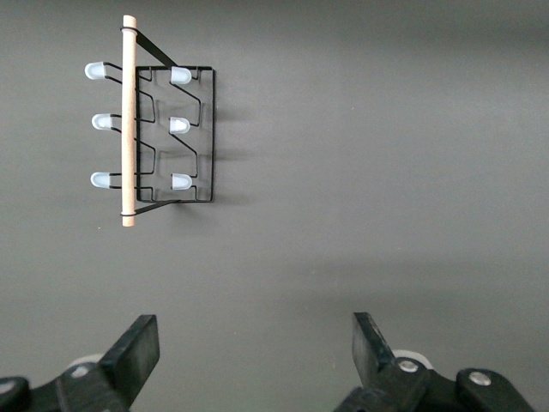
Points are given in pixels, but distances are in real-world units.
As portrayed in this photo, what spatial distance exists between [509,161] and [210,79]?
1.743 feet

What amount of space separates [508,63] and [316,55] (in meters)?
0.319

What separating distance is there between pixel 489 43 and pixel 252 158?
0.436m

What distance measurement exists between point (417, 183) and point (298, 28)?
329 mm

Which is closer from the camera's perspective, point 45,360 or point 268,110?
point 268,110

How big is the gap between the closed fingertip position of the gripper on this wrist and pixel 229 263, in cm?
44.1

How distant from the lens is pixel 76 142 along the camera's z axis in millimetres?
580

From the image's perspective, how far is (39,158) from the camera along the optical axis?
0.584 meters

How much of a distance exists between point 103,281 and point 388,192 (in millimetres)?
538

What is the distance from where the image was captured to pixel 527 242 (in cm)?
58.1

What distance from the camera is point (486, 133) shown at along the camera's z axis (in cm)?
56.1

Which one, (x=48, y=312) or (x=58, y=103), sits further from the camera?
(x=48, y=312)

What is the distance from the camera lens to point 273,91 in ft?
1.843

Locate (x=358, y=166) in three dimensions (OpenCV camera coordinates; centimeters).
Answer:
(14.0, -7.4, 57.3)

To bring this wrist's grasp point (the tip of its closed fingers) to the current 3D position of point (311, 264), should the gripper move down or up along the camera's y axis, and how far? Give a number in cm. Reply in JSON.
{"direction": "down", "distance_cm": 3.6}

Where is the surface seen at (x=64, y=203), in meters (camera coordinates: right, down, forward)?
(-0.382, -0.011, 0.593)

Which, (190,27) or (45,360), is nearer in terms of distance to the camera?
(190,27)

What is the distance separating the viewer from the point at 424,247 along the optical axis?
0.587 metres

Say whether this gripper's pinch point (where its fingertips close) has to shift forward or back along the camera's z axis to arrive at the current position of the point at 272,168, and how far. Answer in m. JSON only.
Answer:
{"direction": "forward", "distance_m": 0.412}

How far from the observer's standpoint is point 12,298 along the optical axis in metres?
0.615

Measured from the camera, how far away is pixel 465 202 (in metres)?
0.576

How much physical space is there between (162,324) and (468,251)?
1.871 ft

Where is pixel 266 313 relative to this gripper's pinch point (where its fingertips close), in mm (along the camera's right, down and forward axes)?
(-9, 128, 443)

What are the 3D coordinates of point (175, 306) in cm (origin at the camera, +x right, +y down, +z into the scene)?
(-18.7, 17.9, 61.0)

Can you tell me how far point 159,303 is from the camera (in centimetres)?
61.0
